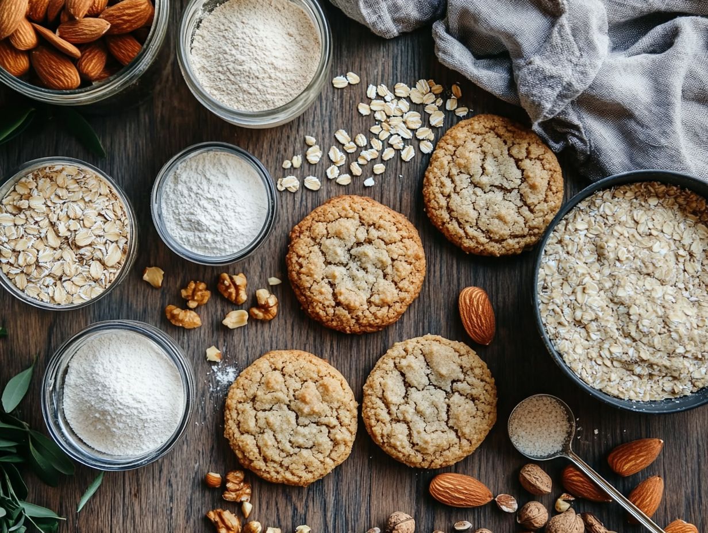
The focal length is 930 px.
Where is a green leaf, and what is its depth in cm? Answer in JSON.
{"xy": [80, 130], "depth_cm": 39.6}
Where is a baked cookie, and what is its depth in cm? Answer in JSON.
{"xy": [492, 185], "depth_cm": 40.1}
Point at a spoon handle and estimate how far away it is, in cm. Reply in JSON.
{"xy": [614, 493], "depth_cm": 39.7}
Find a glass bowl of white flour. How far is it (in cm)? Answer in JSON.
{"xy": [118, 395], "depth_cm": 37.8}
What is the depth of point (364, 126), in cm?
41.0
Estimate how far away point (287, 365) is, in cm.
40.0
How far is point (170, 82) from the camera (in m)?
0.406
